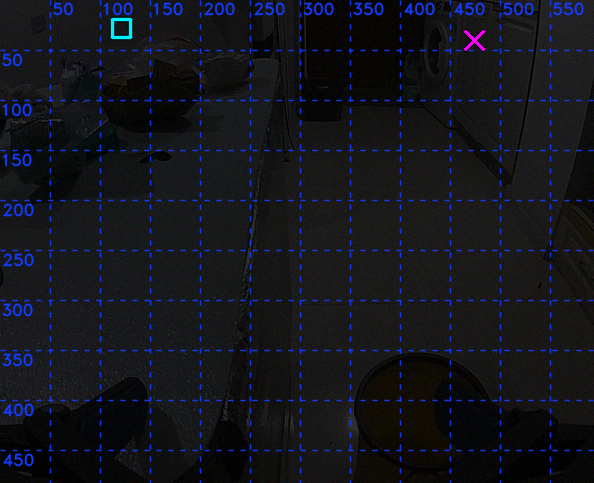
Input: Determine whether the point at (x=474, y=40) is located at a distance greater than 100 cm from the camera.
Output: Yep.
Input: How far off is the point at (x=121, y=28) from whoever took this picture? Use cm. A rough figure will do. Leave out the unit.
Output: 111
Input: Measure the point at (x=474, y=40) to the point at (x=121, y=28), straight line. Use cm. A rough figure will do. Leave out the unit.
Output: 180
